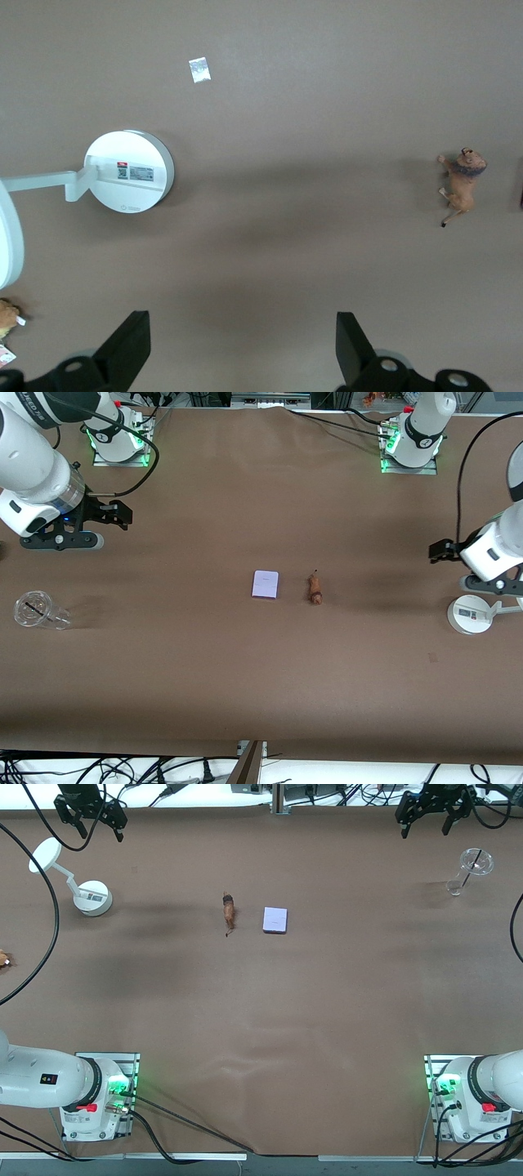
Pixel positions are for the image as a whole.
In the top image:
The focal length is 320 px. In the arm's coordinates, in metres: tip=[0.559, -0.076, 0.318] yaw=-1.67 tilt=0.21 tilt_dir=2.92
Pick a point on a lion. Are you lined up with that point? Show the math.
Lion: pixel (461, 181)
Where the gripper would land: (262, 178)
Offset right in the image ~ 0.271 m
Offset up in the image ~ 0.002 m
Image right, in the arm's axes = (cos(yaw), sin(yaw)) = (cos(-1.67), sin(-1.67)) = (-0.099, -0.995)
Image up, in the arm's axes = (-sin(yaw), cos(yaw)) = (0.995, -0.099)
Move = offset right * image right + offset up * image up = 0.271 * (-0.099, -0.995) + 0.002 * (0.995, -0.099) = (-0.025, -0.270) m
New position = tip + move = (0.559, -0.076) + (-0.025, -0.270) = (0.534, -0.346) m
Distance to move = sqrt((-0.025)**2 + (-0.270)**2) = 0.271 m
Lined up (within 0.02 m)? 0.271 >= 0.02, so no
